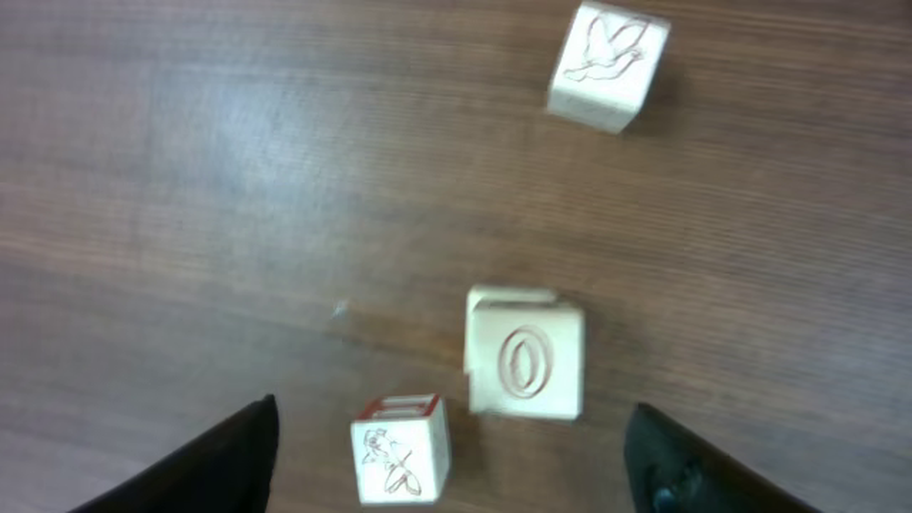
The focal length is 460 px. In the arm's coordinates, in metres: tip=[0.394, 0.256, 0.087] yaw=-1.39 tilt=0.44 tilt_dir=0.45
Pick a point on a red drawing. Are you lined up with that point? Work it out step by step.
Red drawing: at (527, 356)
Spot straight below the gripper: (468, 375)
Error right in the picture ≈ 0.017 m
Error up in the picture ≈ 0.006 m
Picture right, in the arm's axes = (cos(yaw), sin(yaw)) = (cos(-1.39), sin(-1.39)) = (0.180, -0.984)
Picture up, in the arm's axes = (-sin(yaw), cos(yaw)) = (0.984, 0.180)
Move = error right · picture right + error up · picture up = 0.017 · (0.180, -0.984) + 0.006 · (0.984, 0.180) = (0.009, -0.016) m
Target = tip + move = (0.394, 0.256) + (0.009, -0.016) = (0.403, 0.240) m
Length of the move = √(0.009² + (-0.016)²) = 0.018 m
Lined up (within 0.02 m)? 0.018 < 0.02, so yes
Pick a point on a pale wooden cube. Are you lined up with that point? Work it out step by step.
Pale wooden cube: at (616, 36)
Spot straight below the gripper: (468, 375)
Error right in the picture ≈ 0.046 m
Error up in the picture ≈ 0.107 m
Picture right, in the arm's axes = (cos(yaw), sin(yaw)) = (cos(-1.39), sin(-1.39)) = (0.180, -0.984)
Picture up, in the arm's axes = (-sin(yaw), cos(yaw)) = (0.984, 0.180)
Move = error right · picture right + error up · picture up = 0.046 · (0.180, -0.984) + 0.107 · (0.984, 0.180) = (0.114, -0.026) m
Target = tip + move = (0.394, 0.256) + (0.114, -0.026) = (0.508, 0.230) m
Length of the move = √(0.114² + (-0.026)²) = 0.117 m
Lined up (within 0.02 m)? 0.117 ≥ 0.02, so no
